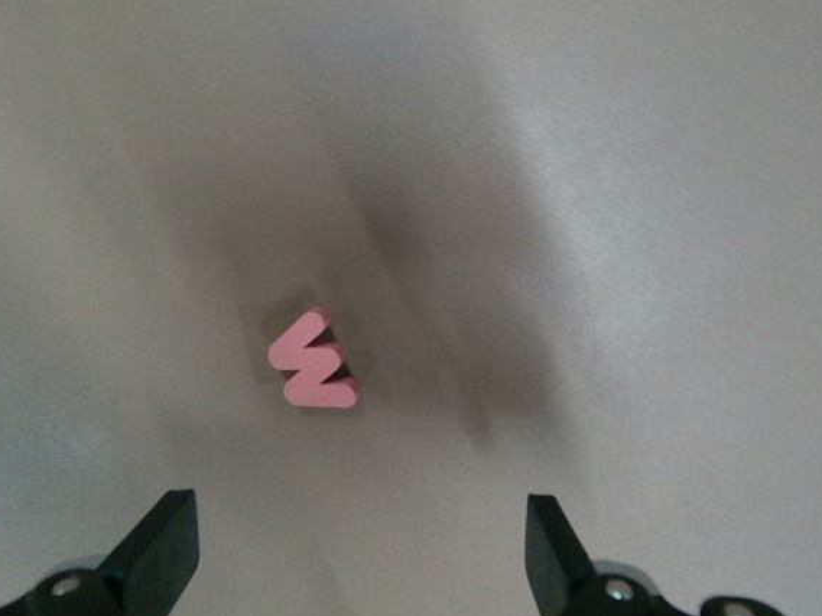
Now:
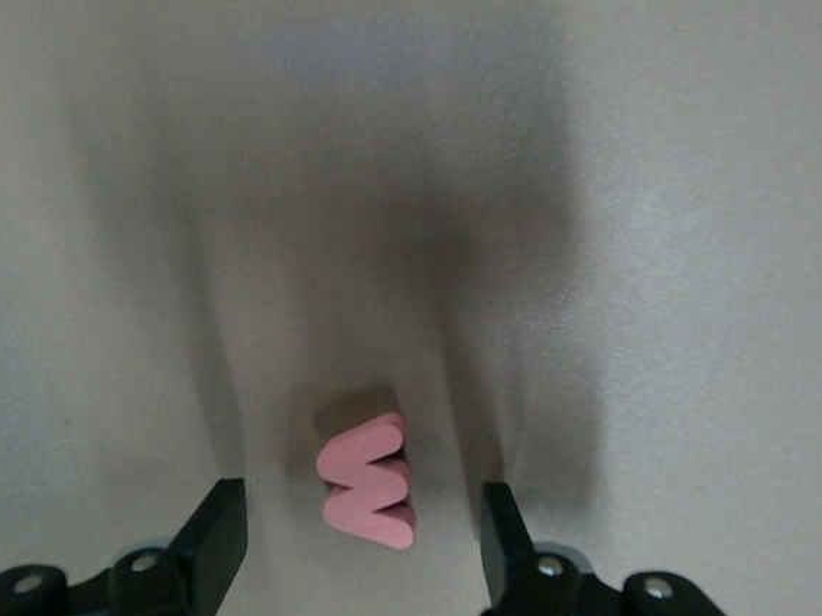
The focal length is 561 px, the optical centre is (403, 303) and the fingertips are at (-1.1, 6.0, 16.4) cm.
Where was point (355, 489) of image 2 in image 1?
[301, 370]
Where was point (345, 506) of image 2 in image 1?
[298, 386]
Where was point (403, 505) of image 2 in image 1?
[344, 375]
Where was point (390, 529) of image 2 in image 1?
[337, 395]
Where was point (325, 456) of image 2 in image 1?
[273, 351]
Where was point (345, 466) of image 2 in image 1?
[290, 354]
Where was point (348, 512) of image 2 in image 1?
[302, 389]
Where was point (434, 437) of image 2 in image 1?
[352, 317]
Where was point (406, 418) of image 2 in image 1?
[328, 307]
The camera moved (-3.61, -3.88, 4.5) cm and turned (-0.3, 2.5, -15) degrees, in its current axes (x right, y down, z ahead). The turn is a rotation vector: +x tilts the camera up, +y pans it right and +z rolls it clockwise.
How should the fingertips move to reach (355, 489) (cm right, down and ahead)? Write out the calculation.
In image 1: (301, 370)
Lens distortion: small
Corrected for the turn = (301, 370) rotated by (0.3, -2.5, 15) degrees = (262, 336)
Disparity in y = 336 - 489 = -153 px
Pixels from centre = 336 - 303 = 33 px
Depth = (focal length * move down - pixels from centre * move ahead) / disparity = (561 * (-3.88) - 33 * 4.5) / (-153) = (-2176.68 - 148.5) / (-153) = -2325.18 / (-153) = 15.2 cm
Right of the camera = (x - centre x) * depth / focal length = (355 - 403) * 15.2 / 561 = -1.3 cm
Down from the camera = (y - centre y) * depth / focal length = (489 - 303) * 15.2 / 561 = 5.0 cm
From the fingertips = (right, down, depth) - fingertips = (-1.3, 5.0, 15.2) - (-1.1, 6.0, 16.4) = (-0.2, -1.0, -1.2) cm
Between the fingers? maybe
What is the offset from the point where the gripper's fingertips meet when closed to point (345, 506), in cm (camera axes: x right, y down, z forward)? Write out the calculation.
In image 1: (298, 386)
Lens distortion: small
Corrected for the turn = (298, 386) rotated by (0.3, -2.5, 15) degrees = (255, 350)
Disparity in y = 350 - 506 = -156 px
Pixels from centre = 350 - 303 = 47 px
Depth = (focal length * move down - pixels from centre * move ahead) / disparity = (561 * (-3.88) - 47 * 4.5) / (-156) = (-2176.68 - 211.5) / (-156) = -2388.18 / (-156) = 15.3 cm
Right of the camera = (x - centre x) * depth / focal length = (345 - 403) * 15.3 / 561 = -1.6 cm
Down from the camera = (y - centre y) * depth / focal length = (506 - 303) * 15.3 / 561 = 5.5 cm
From the fingertips = (right, down, depth) - fingertips = (-1.6, 5.5, 15.3) - (-1.1, 6.0, 16.4) = (-0.5, -0.5, -1.1) cm
Between the fingers? yes
